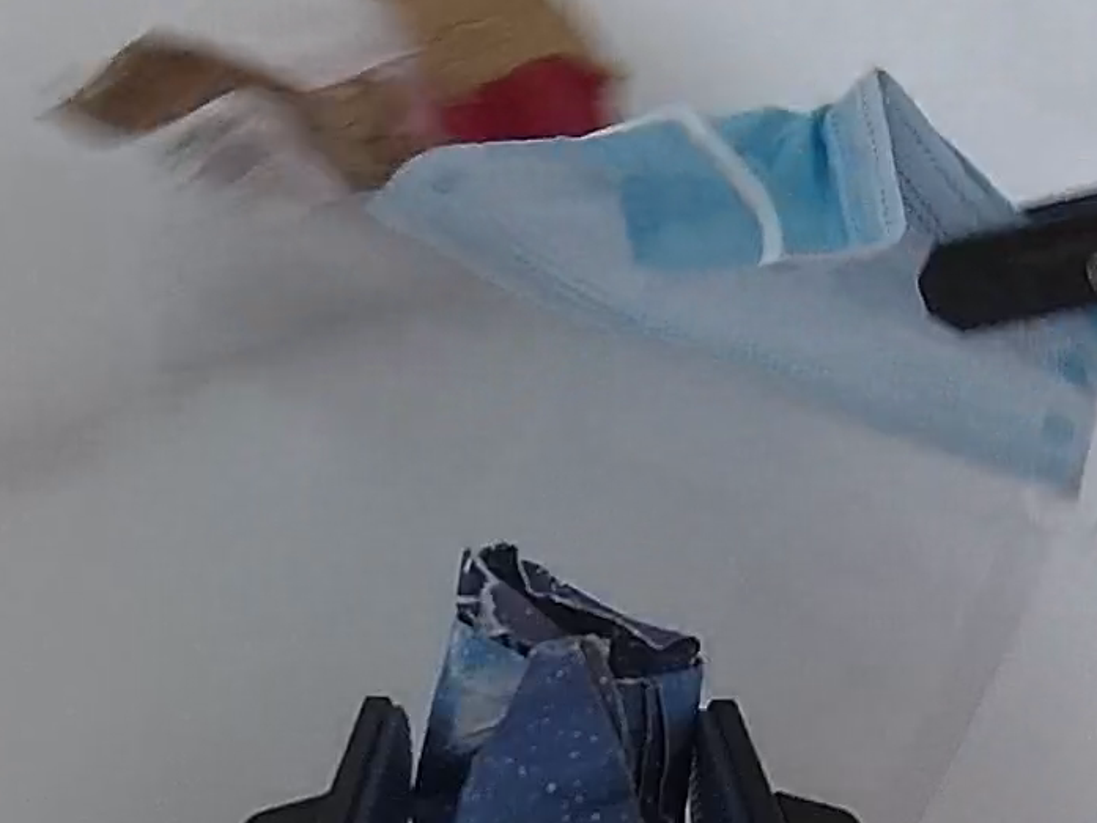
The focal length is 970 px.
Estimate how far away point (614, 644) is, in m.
0.110
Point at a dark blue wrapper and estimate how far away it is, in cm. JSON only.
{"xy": [557, 741], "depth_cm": 10.1}
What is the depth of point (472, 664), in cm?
10.8
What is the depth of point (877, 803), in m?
0.197
